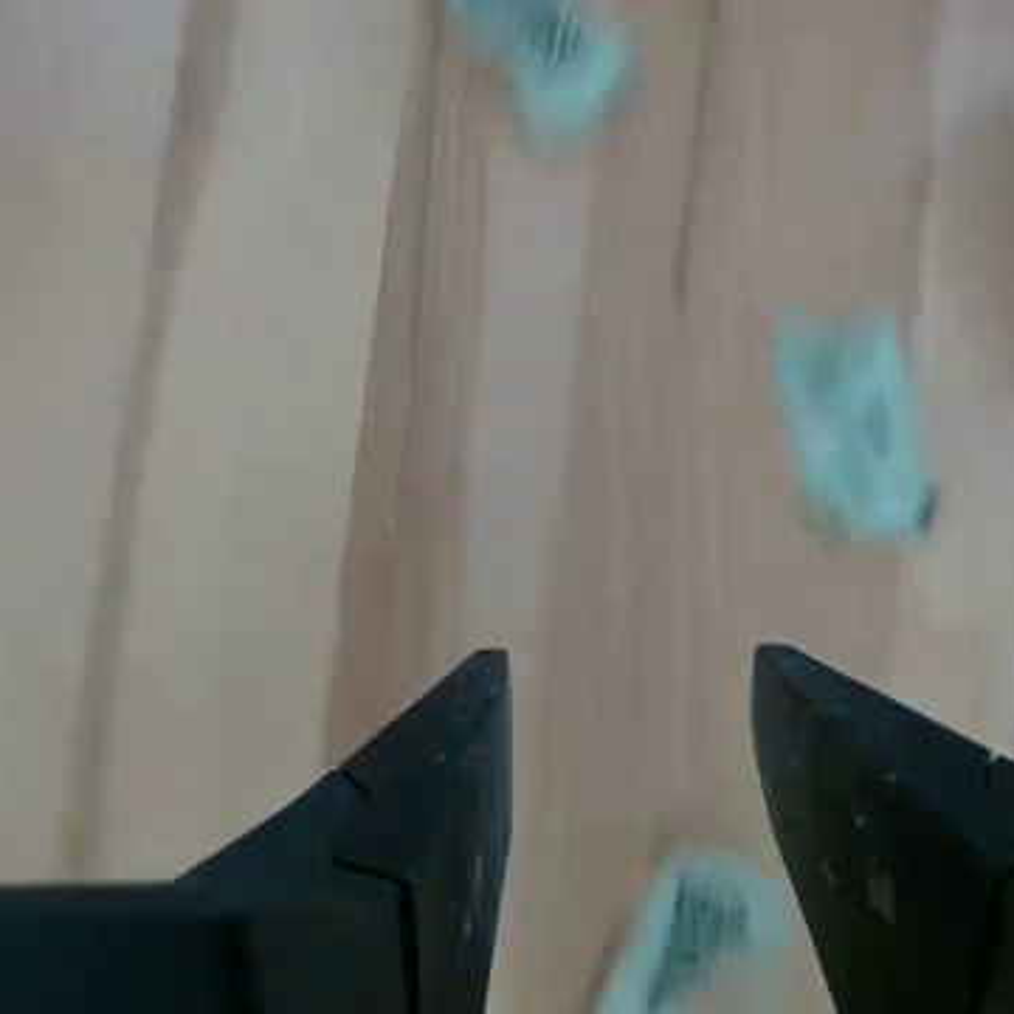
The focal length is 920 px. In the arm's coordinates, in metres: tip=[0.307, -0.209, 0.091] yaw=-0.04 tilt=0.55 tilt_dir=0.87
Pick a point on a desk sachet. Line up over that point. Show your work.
Desk sachet: at (691, 925)
Spot straight below the gripper: (431, 633)
Gap right in the image ~ 0.064 m
Gap up in the image ~ -0.072 m
Image right, in the arm's axes = (cos(yaw), sin(yaw)) = (cos(-0.04), sin(-0.04)) = (0.999, -0.040)
Image up, in the arm's axes = (-sin(yaw), cos(yaw)) = (0.040, 0.999)
Move = gap right * image right + gap up * image up = 0.064 * (0.999, -0.040) + (-0.072) * (0.040, 0.999) = (0.061, -0.074) m
New position = tip + move = (0.307, -0.209) + (0.061, -0.074) = (0.368, -0.283) m
Length of the move = sqrt(0.061**2 + (-0.074)**2) = 0.096 m
Lined up already (within 0.02 m)? 0.096 >= 0.02, so no
